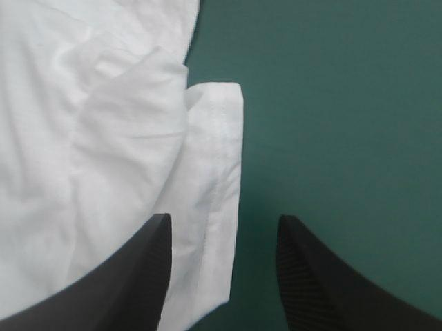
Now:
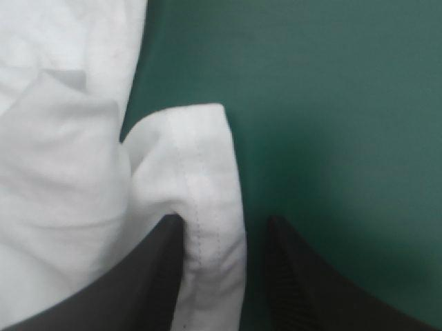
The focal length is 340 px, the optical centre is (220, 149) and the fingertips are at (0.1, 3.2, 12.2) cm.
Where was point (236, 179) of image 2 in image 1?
[242, 126]
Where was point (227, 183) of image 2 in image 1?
[236, 128]
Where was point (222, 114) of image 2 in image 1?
[238, 88]
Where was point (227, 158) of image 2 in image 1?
[239, 113]
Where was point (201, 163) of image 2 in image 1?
[223, 114]
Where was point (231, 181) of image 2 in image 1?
[239, 127]
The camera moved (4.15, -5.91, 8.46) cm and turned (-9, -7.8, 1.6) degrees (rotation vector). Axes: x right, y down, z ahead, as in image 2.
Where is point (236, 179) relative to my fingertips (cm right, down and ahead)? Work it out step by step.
Same point in image 1: (242, 126)
Lens distortion: small
Without the rotation = (242, 126) rotated by (9, 7.8, -1.6) degrees = (289, 69)
Parallax in y = 69 - 179 = -110 px
Pixels from centre = 69 - 149 = -80 px
Depth = (focal length * move down - pixels from centre * move ahead) / parallax = (340 * (-5.91) - (-80) * 8.46) / (-110) = (-2009.4 - (-676.8)) / (-110) = -1332.6 / (-110) = 12.1 cm
Right of the camera = (x - centre x) * depth / focal length = (236 - 220) * 12.1 / 340 = 0.6 cm
Down from the camera = (y - centre y) * depth / focal length = (179 - 149) * 12.1 / 340 = 1.1 cm
Offset = (right, down, depth) - fingertips = (0.6, 1.1, 12.1) - (0.1, 3.2, 12.2) = (0.5, -2.1, -0.1) cm
Is that point where the fingertips would close? no
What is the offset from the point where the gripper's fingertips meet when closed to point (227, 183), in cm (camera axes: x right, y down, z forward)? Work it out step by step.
Same point in image 1: (236, 128)
Lens distortion: small
Without the rotation = (236, 128) rotated by (9, 7.8, -1.6) degrees = (283, 71)
Parallax in y = 71 - 183 = -112 px
Pixels from centre = 71 - 149 = -78 px
Depth = (focal length * move down - pixels from centre * move ahead) / parallax = (340 * (-5.91) - (-78) * 8.46) / (-112) = (-2009.4 - (-659.88)) / (-112) = -1349.52 / (-112) = 12.0 cm
Right of the camera = (x - centre x) * depth / focal length = (227 - 220) * 12.0 / 340 = 0.2 cm
Down from the camera = (y - centre y) * depth / focal length = (183 - 149) * 12.0 / 340 = 1.2 cm
Offset = (right, down, depth) - fingertips = (0.2, 1.2, 12.0) - (0.1, 3.2, 12.2) = (0.1, -2.0, -0.2) cm
Is that point where the fingertips would close? no
